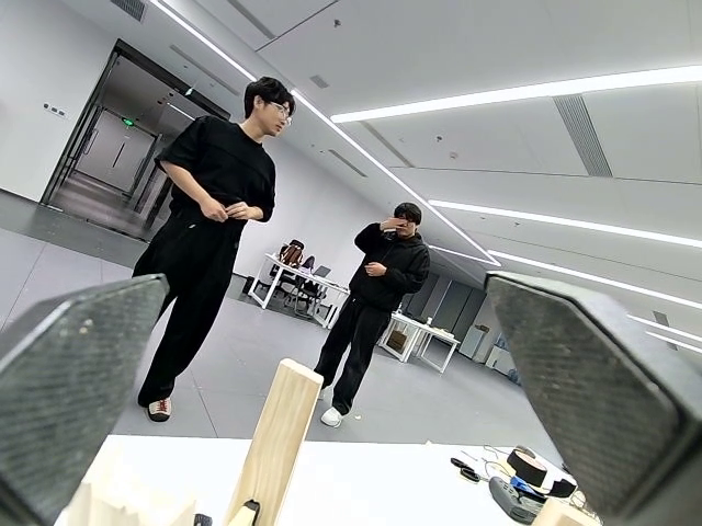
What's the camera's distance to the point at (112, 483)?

34.0 cm

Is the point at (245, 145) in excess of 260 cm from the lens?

Nope

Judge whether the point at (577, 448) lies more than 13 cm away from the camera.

Nope

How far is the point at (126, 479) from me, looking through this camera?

35.4 cm

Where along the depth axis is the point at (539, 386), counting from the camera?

7.2 cm

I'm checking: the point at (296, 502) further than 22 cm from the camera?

Yep

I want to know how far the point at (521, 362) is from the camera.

7.9 cm

